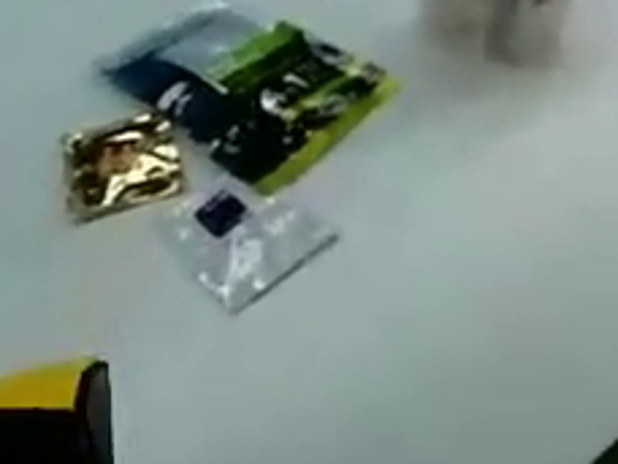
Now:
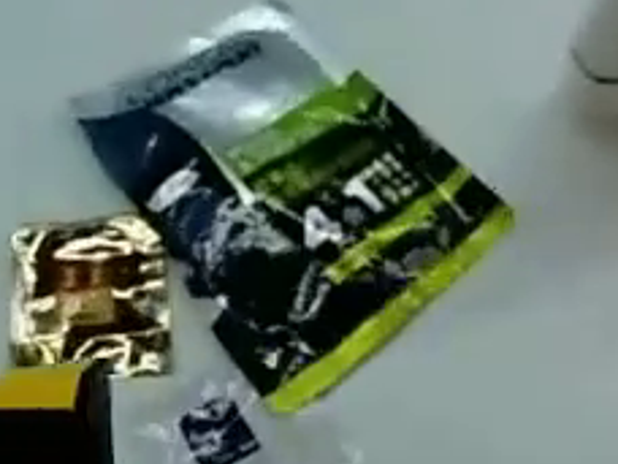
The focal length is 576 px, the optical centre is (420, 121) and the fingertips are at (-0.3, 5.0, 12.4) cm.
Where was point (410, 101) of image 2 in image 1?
[319, 31]
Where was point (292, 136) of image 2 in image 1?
[245, 58]
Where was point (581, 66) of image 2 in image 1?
out of view
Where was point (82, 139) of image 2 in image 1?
[107, 81]
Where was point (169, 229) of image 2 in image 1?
[174, 115]
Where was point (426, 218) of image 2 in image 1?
[340, 86]
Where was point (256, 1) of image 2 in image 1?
out of view
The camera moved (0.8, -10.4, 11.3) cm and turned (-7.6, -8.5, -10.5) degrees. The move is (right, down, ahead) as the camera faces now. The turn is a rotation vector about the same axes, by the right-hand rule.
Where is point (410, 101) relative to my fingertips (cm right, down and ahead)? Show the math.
Same point in image 1: (319, 31)
Lens distortion: small
Without the rotation = (319, 31) rotated by (7.6, 8.5, 10.5) degrees = (429, -57)
Shift in y = -57 - 101 = -158 px
Pixels from centre = -57 - 121 = -178 px
Depth = (focal length * move down - pixels from centre * move ahead) / shift = (576 * (-10.4) - (-178) * 11.3) / (-158) = (-5990.4 - (-2011.4)) / (-158) = -3979 / (-158) = 25.2 cm
Right of the camera = (x - centre x) * depth / focal length = (410 - 420) * 25.2 / 576 = -0.4 cm
Down from the camera = (y - centre y) * depth / focal length = (101 - 121) * 25.2 / 576 = -0.9 cm
Offset = (right, down, depth) - fingertips = (-0.4, -0.9, 25.2) - (-0.3, 5.0, 12.4) = (-0.1, -5.9, 12.8) cm
Between the fingers? no
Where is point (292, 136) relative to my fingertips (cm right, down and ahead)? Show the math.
Same point in image 1: (245, 58)
Lens distortion: small
Without the rotation = (245, 58) rotated by (7.6, 8.5, 10.5) degrees = (352, -41)
Shift in y = -41 - 136 = -177 px
Pixels from centre = -41 - 121 = -162 px
Depth = (focal length * move down - pixels from centre * move ahead) / shift = (576 * (-10.4) - (-162) * 11.3) / (-177) = (-5990.4 - (-1830.6)) / (-177) = -4159.8 / (-177) = 23.5 cm
Right of the camera = (x - centre x) * depth / focal length = (292 - 420) * 23.5 / 576 = -5.2 cm
Down from the camera = (y - centre y) * depth / focal length = (136 - 121) * 23.5 / 576 = 0.6 cm
Offset = (right, down, depth) - fingertips = (-5.2, 0.6, 23.5) - (-0.3, 5.0, 12.4) = (-4.9, -4.4, 11.1) cm
Between the fingers? no
